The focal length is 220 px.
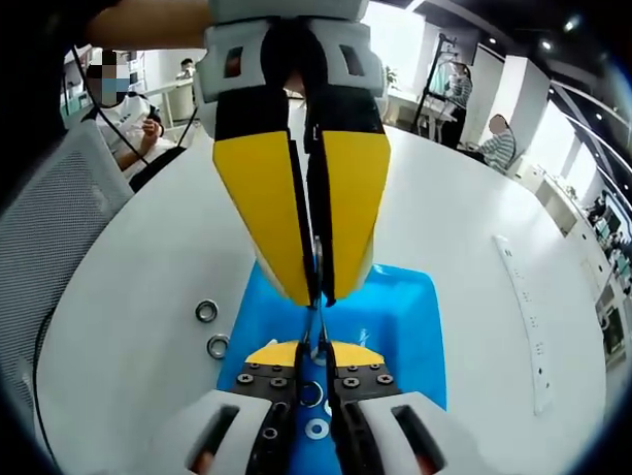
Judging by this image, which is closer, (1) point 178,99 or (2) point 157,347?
(2) point 157,347

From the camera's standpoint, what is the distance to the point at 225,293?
16.7cm

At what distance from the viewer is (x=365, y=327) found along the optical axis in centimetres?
15.9

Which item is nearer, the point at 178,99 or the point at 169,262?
the point at 169,262

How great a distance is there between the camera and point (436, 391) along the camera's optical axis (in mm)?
87

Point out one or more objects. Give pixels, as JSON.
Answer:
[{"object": "thin metal tweezers", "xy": [323, 320]}]

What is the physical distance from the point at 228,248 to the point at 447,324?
0.740 ft

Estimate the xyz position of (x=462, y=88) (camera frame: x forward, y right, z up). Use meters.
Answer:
(1.285, 1.315, 1.365)

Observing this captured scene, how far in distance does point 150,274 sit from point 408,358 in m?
0.235

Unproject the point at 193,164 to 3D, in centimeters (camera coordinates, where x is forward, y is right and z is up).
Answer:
(30.7, -20.3, 12.2)

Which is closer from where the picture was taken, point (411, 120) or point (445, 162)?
point (445, 162)

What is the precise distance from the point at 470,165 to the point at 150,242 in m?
0.768

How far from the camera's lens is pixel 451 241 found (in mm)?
252

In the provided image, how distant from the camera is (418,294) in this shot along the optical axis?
142 millimetres

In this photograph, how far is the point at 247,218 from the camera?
52 millimetres

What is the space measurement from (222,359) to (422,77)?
400.8 cm

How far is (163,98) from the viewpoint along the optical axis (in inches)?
72.68

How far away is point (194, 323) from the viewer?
0.144m
